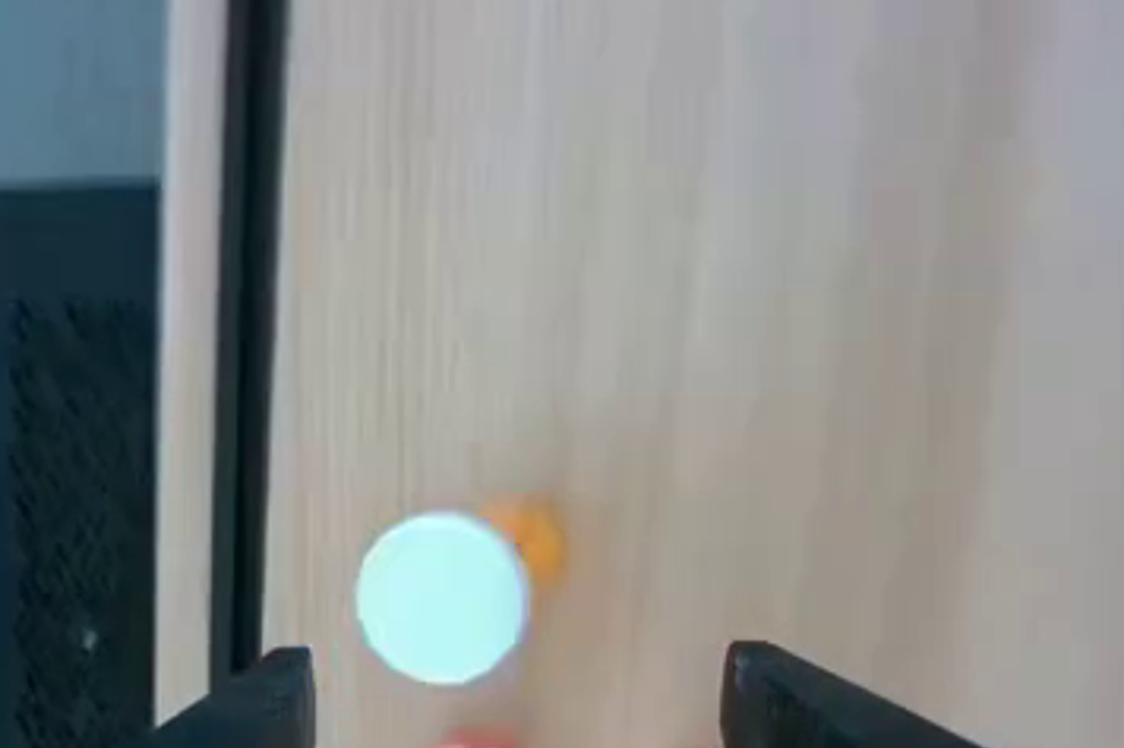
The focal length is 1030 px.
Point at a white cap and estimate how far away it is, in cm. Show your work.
Pixel: (446, 585)
Edge pixels: (443, 512), (443, 683)
Size in the image = 683 − 512 = 171 px
True size ≈ 2.7 cm
Depth = focal length × true size / size in the image = 1030 × 2.7 / 171 = 16.3 cm
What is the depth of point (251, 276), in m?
0.23
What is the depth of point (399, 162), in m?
0.21
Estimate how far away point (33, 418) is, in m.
0.60
